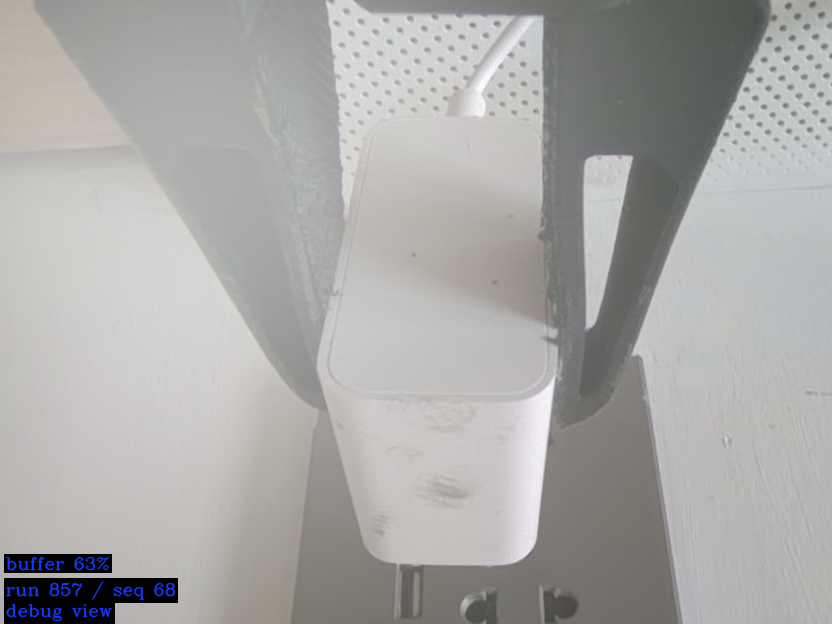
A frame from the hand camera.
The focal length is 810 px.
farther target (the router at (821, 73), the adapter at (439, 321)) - the router
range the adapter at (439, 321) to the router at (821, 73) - 0.162 meters
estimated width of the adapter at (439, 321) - 0.029 meters
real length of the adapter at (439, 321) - 0.071 meters
